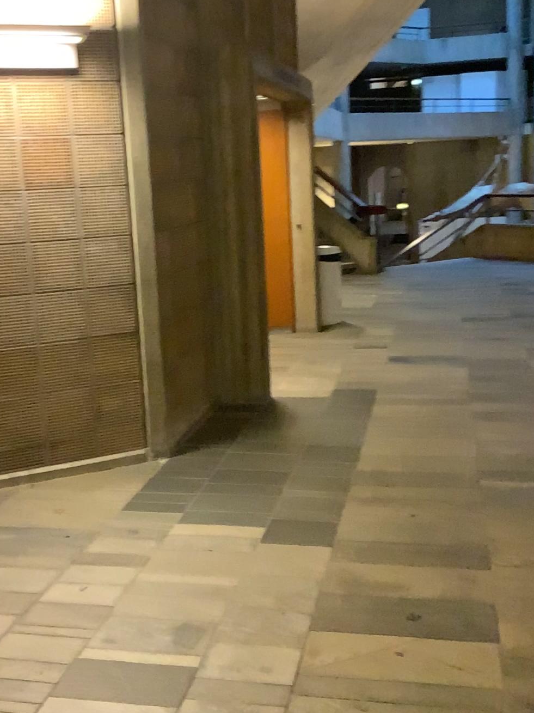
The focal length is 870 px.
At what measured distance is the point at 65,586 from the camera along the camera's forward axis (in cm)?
325

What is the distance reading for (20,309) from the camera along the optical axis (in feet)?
13.9

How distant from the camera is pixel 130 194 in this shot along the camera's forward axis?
14.2 feet

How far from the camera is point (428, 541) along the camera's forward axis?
3500mm

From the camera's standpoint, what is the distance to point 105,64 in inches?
164

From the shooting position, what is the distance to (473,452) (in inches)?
177

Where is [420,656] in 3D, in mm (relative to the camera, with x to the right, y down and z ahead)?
(467, 911, 2714)

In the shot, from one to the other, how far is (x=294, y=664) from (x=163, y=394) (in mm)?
2279

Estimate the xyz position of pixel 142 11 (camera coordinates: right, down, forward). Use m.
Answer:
(-0.64, -1.78, 4.40)

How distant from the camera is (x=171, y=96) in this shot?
4.77m

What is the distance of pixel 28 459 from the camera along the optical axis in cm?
441

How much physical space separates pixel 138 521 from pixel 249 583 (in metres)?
0.77

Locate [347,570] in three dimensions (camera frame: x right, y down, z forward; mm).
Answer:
(297, 794, 3292)

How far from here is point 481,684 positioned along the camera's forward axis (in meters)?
2.56
